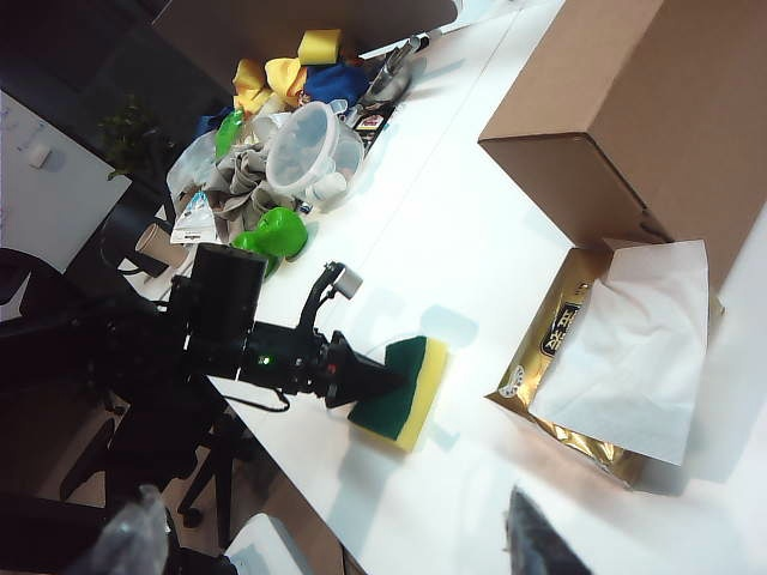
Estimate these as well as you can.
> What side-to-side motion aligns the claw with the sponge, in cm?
I'd say 1.6 centimeters to the right.
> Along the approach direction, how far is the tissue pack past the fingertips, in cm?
Roughly 20.3 centimeters ahead of the tips.
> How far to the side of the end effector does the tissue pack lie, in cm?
My estimate is 14.1 centimeters to the right.
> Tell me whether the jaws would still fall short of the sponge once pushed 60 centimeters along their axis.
no
